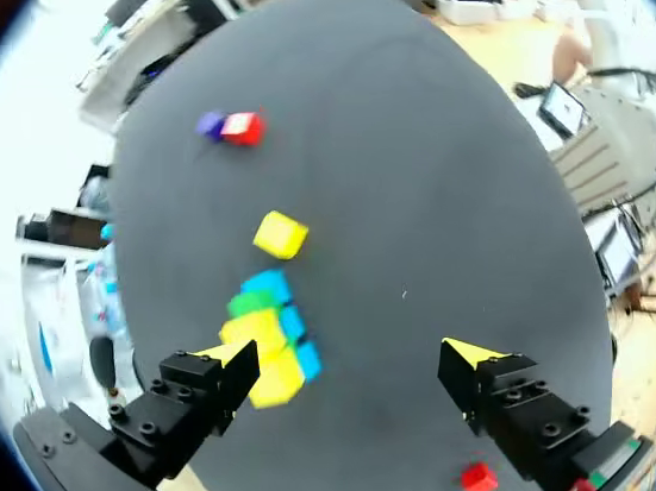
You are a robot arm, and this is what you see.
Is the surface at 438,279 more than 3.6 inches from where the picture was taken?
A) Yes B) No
A
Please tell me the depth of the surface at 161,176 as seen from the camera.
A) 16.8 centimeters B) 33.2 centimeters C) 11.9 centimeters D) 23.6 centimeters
B
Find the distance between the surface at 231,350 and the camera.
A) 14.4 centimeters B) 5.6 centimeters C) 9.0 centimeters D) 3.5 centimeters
C
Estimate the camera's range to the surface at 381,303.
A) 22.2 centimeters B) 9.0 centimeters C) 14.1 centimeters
A
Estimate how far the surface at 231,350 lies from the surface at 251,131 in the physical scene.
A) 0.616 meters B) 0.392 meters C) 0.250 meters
C
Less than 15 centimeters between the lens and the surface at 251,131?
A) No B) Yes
A
